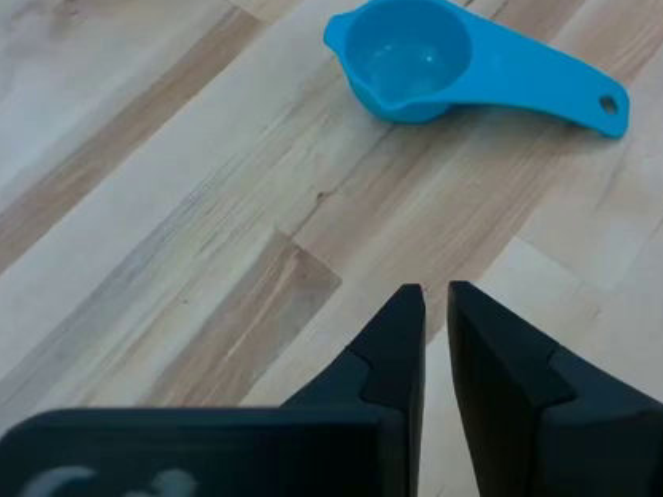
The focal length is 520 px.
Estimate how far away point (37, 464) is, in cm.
3.6
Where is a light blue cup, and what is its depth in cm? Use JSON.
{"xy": [429, 58], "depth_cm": 24.4}
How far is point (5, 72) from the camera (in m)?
0.30
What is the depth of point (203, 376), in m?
0.21
